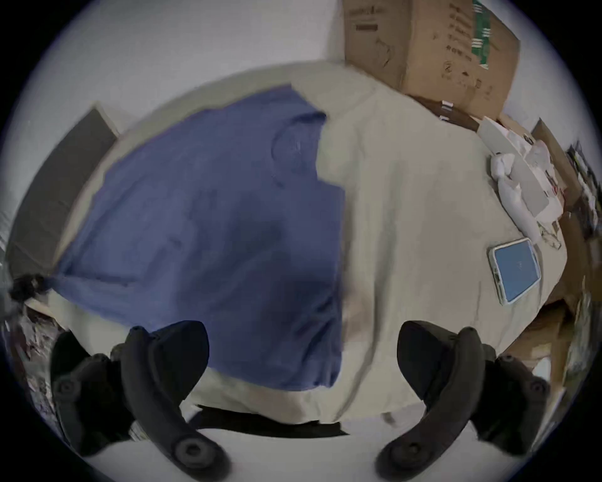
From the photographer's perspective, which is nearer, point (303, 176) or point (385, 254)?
point (385, 254)

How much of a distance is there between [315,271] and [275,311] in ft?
0.155

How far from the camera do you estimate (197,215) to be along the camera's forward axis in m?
0.191

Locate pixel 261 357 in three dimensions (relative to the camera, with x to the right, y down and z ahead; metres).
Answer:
(-0.032, 0.092, 0.120)

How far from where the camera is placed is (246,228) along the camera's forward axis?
0.562 ft

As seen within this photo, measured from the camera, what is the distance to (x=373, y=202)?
17.9 cm

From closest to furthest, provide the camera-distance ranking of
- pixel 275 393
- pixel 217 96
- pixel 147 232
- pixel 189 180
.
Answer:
pixel 275 393
pixel 147 232
pixel 189 180
pixel 217 96

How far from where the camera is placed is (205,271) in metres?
0.161

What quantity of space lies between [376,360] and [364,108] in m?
0.407

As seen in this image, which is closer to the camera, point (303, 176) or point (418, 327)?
point (418, 327)

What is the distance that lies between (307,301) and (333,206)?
0.097 meters

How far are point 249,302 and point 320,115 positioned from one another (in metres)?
0.315

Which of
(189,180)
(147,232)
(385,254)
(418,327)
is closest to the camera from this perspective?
(418,327)

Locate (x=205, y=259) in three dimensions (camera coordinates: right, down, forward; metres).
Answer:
(-0.106, 0.020, 0.179)

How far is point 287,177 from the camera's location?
0.197 meters

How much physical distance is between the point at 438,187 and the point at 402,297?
160mm

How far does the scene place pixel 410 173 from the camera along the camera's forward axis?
0.196 m

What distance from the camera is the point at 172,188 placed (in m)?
0.200

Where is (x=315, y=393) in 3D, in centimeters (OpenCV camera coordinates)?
(1.2, 12.4, 11.0)

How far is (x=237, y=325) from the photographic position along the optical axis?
13.3 centimetres

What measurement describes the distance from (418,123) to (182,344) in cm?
46.2

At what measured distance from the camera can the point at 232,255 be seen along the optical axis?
165 millimetres

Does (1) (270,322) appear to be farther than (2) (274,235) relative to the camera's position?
No
